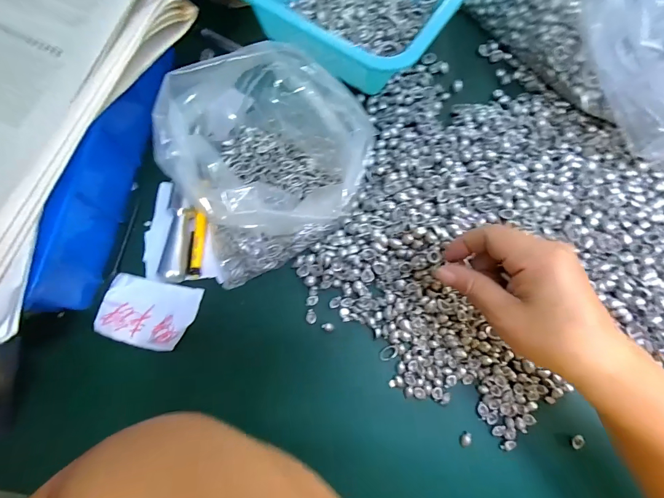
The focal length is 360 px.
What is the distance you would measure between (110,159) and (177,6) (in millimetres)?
128

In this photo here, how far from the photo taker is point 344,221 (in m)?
0.324

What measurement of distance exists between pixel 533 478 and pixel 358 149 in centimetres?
28.8

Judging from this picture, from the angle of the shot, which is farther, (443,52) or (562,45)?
(443,52)

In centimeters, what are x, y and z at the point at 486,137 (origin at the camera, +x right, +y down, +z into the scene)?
(14.7, -10.7, 34.4)

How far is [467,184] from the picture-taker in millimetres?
328

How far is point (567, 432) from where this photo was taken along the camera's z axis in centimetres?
28.7

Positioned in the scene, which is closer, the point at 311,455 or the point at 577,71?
the point at 311,455

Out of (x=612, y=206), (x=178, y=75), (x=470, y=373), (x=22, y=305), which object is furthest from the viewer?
(x=612, y=206)

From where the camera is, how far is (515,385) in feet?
0.960

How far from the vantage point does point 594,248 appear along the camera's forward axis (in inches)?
12.63

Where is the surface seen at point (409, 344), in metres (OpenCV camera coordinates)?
(0.065, 0.080, 0.300)

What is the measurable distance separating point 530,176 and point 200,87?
0.296m

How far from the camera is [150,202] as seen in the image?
0.321 meters

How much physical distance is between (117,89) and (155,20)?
0.055 meters

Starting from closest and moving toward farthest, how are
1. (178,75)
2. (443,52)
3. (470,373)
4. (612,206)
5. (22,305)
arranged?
(22,305) → (178,75) → (470,373) → (612,206) → (443,52)

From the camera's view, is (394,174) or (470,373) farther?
(394,174)

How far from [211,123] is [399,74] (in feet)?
0.645

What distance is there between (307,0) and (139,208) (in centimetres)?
28.0

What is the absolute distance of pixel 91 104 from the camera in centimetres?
22.5

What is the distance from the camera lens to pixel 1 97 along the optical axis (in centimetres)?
22.2

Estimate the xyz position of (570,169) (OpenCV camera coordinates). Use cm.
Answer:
(22.5, -7.5, 34.0)

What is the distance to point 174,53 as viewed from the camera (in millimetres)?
362
